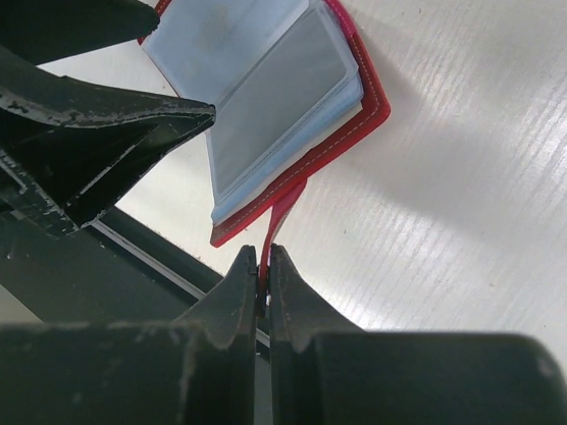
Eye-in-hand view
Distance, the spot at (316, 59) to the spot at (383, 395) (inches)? roughly 6.3 inches
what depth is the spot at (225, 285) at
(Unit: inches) 4.0 inches from the camera.
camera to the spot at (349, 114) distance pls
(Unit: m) It's roughly 0.151 metres from the lens.
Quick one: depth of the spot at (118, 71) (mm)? I'd estimate 256 millimetres.
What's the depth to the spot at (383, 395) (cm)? I'd estimate 3.1 centimetres.
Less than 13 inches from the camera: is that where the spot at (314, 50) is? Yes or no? yes
